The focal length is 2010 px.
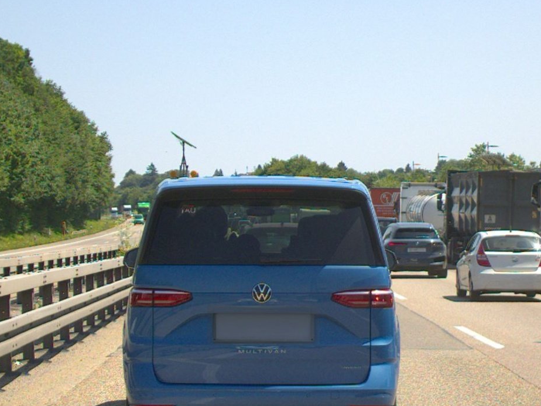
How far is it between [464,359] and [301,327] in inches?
416

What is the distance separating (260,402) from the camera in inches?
506

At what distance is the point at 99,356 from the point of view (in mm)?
23635

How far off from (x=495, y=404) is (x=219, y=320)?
5.09 meters

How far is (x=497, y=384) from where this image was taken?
64.2ft

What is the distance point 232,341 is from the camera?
12974 millimetres

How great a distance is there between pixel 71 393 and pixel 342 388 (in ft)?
19.2

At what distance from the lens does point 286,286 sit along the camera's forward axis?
1296cm

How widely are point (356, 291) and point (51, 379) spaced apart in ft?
24.9

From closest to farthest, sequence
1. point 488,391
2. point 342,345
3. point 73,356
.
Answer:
point 342,345
point 488,391
point 73,356

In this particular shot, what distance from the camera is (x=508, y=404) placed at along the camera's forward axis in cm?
1741

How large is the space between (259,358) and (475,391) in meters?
6.22

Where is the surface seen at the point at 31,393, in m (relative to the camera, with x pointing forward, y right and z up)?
(18.46, -2.20, -1.75)

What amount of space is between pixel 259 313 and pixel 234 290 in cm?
22

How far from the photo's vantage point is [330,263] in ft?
42.7

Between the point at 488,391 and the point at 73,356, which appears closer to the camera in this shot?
the point at 488,391

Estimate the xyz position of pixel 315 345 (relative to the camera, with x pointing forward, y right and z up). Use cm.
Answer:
(1296, 29, -92)

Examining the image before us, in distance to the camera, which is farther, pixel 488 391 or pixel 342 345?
pixel 488 391

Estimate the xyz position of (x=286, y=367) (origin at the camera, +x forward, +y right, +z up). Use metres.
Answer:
(12.95, 0.11, -1.05)

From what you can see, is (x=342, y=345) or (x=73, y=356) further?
(x=73, y=356)

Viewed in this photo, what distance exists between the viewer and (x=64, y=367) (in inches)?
854

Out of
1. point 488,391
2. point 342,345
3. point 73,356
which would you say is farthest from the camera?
point 73,356

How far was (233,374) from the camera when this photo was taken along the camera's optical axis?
42.5 ft
